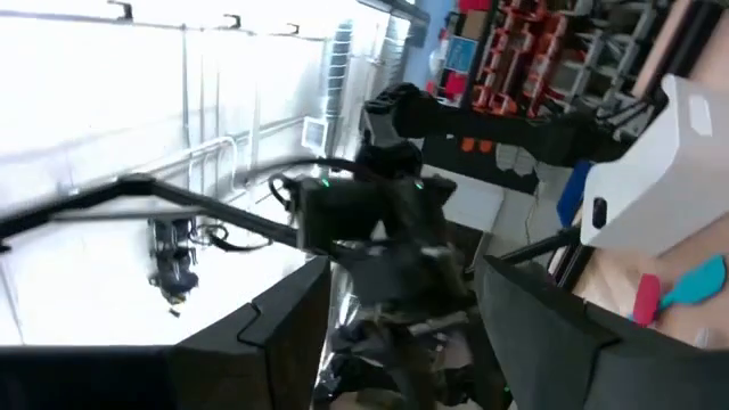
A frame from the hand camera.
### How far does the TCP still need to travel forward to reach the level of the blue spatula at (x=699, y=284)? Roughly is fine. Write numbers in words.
Twenty-three centimetres.

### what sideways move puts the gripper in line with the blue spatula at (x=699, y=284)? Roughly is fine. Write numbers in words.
Right by thirty-three centimetres.

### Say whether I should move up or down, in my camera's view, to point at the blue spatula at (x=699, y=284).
Down.

